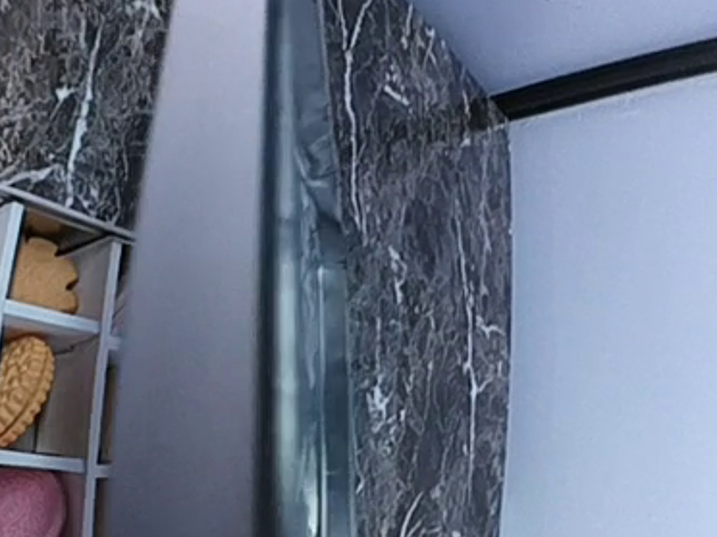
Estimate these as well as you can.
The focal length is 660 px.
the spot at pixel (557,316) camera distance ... 70 cm
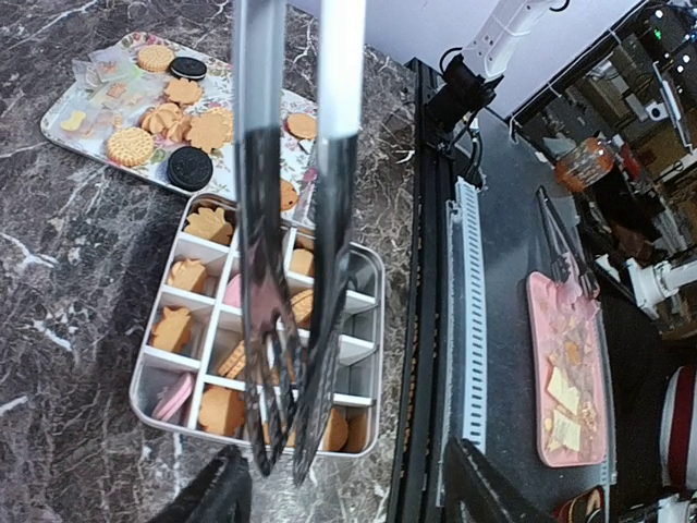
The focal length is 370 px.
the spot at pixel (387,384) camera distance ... 36 cm
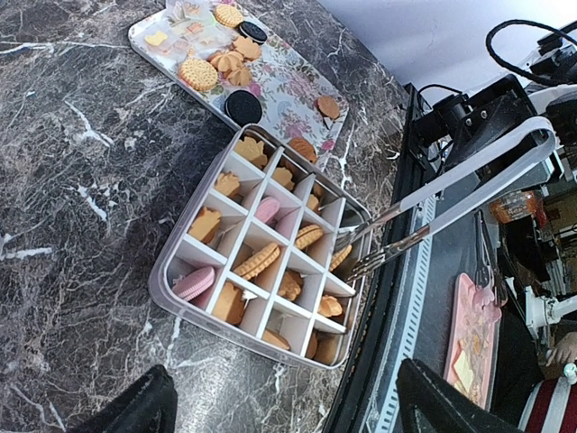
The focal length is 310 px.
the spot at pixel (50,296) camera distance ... 19 cm
